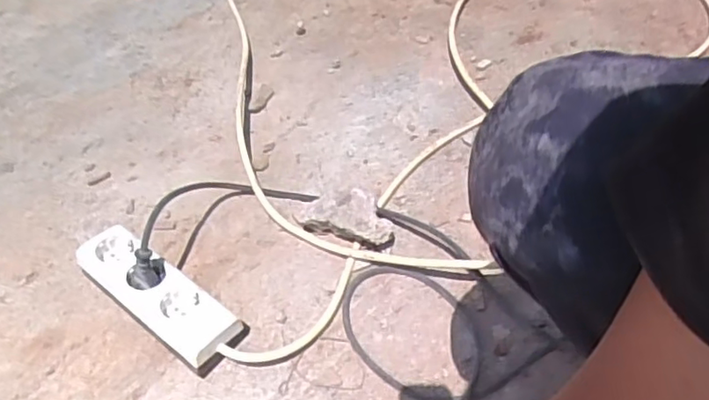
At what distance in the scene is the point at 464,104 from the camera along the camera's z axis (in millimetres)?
793

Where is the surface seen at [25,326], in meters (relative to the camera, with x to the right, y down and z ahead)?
(-0.341, 0.131, 0.638)

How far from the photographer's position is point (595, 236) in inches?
9.32

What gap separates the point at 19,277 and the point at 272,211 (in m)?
0.287

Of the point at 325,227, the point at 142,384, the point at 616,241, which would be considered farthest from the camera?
the point at 325,227

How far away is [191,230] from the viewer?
2.291ft

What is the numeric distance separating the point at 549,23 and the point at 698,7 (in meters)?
0.221

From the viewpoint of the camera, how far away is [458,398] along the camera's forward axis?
1.832 ft

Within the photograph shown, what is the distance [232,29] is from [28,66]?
0.309m

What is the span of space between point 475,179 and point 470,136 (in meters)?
0.489

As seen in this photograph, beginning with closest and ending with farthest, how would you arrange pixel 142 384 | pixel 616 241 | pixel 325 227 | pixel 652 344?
pixel 652 344 < pixel 616 241 < pixel 142 384 < pixel 325 227

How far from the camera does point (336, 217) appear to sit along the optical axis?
25.47 inches

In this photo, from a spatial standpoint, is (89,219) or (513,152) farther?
(89,219)

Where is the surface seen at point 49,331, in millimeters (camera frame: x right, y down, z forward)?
(-314, 135, 633)

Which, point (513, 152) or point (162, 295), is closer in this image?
point (513, 152)

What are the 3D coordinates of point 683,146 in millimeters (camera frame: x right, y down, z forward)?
(112, -18, 211)

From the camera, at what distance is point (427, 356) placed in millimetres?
584

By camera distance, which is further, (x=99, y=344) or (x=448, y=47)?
(x=448, y=47)

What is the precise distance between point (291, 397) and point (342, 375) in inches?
2.02

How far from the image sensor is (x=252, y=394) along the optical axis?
576 mm

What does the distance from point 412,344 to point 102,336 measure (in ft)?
1.030

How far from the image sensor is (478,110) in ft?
2.579

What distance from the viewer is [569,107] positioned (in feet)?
0.807
